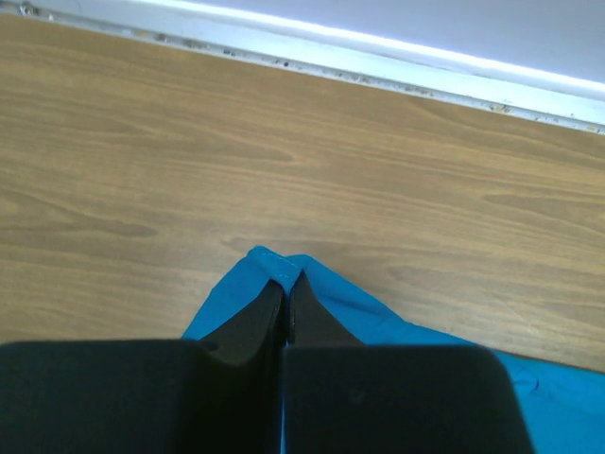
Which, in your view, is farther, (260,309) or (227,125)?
(227,125)

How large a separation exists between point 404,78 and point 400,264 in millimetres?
149

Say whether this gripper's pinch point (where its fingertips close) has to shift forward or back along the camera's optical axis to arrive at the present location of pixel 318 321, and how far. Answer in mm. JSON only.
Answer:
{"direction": "back", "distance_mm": 58}

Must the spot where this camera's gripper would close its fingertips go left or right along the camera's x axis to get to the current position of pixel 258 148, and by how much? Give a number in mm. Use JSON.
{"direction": "left", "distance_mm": 30}

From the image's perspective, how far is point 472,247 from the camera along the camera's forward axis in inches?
10.77

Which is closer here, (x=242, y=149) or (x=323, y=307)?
(x=323, y=307)

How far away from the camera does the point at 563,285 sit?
0.885 ft

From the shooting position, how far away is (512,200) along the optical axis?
0.917 ft

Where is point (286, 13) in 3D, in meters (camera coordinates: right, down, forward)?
(-0.014, -0.172, 0.288)

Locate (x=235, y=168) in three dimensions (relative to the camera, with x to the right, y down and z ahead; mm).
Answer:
(-53, -48, 281)

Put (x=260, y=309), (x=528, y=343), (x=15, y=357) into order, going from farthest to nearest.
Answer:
(x=528, y=343) > (x=260, y=309) > (x=15, y=357)

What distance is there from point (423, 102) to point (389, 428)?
0.986ft

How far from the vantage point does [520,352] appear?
0.262 m

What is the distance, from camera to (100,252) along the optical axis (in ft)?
0.885

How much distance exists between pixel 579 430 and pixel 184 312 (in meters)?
0.284

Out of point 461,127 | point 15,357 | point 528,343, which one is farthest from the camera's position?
point 461,127

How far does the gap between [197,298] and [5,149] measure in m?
0.189

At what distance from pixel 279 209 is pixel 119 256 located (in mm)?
122

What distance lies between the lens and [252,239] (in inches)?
10.72

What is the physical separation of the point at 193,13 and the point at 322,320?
29.7cm

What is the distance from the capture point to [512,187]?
28.1cm

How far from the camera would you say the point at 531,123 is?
0.290 metres

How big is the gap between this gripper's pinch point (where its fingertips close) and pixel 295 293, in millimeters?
36

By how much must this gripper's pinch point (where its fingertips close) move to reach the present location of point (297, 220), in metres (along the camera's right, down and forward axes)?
(0.000, -0.025, 0.125)

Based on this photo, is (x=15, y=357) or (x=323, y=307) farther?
(x=323, y=307)

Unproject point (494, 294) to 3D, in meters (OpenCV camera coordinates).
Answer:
(0.138, 0.045, 0.268)

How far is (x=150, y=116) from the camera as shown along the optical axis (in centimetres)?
28.6
